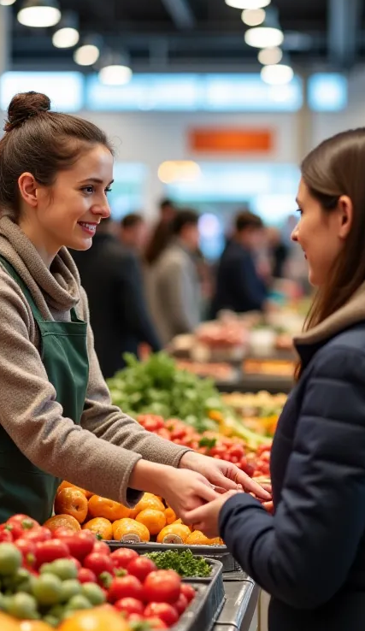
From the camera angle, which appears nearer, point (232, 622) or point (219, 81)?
point (232, 622)

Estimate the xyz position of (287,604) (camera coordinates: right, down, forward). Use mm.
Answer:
(190, 524, 1958)

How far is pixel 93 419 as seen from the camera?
294 cm

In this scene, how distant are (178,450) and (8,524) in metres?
0.66

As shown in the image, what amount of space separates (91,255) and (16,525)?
4.99 meters

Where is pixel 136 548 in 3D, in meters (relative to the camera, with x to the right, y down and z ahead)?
(-0.11, 0.56, 2.61)

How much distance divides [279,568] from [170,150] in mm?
20438

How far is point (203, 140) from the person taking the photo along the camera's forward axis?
21576 mm

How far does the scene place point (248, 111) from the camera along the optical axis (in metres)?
21.5

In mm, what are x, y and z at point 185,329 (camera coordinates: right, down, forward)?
(32, 131, 10066)

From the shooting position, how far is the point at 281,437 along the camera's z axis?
1972mm

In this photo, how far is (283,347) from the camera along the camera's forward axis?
8.87 metres

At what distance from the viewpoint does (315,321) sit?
81.7 inches

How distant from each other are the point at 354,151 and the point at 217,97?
2012 cm

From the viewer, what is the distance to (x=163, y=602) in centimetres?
204

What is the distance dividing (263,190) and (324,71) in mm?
2931

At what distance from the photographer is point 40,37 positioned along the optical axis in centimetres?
1969

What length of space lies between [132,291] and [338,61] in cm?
1390

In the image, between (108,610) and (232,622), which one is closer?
(108,610)

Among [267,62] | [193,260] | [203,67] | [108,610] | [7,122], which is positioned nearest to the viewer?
[108,610]

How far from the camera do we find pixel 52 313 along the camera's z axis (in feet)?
8.82

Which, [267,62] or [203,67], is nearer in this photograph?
[267,62]

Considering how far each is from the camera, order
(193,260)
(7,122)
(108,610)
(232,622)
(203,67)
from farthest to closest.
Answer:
(203,67) → (193,260) → (7,122) → (232,622) → (108,610)
